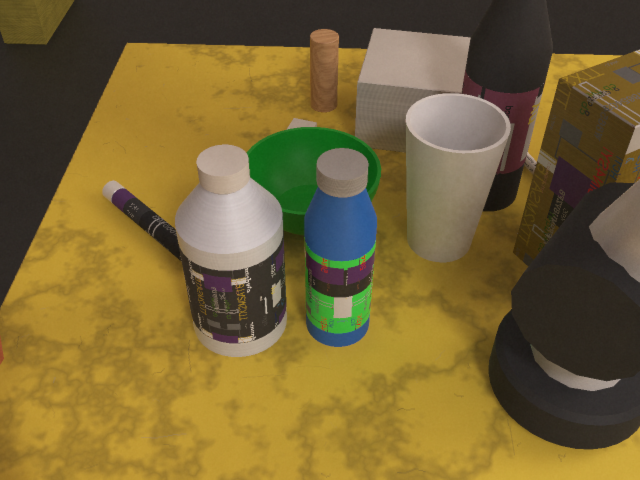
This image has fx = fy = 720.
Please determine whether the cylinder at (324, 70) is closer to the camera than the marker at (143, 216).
no
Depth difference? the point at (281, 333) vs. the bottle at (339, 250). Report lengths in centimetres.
7.1
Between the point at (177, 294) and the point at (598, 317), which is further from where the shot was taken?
point at (177, 294)
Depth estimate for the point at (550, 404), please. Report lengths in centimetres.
43.0
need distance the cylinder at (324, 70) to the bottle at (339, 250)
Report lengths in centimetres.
29.1
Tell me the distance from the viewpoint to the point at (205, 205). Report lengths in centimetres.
42.6
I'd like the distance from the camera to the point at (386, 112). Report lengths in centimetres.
63.7
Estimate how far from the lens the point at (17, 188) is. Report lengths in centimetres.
177.9
